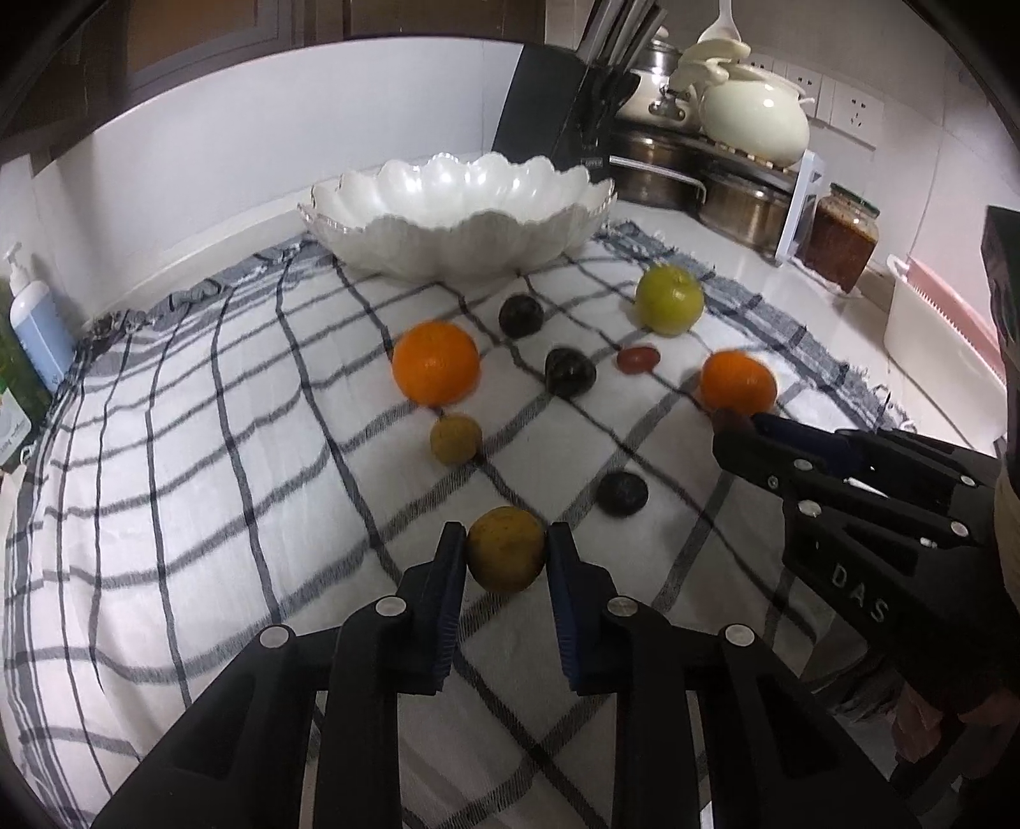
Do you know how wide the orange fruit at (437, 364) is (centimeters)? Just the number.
4.3
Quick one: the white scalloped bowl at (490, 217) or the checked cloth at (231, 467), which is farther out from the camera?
white scalloped bowl
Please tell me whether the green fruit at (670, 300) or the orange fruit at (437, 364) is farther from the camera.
green fruit
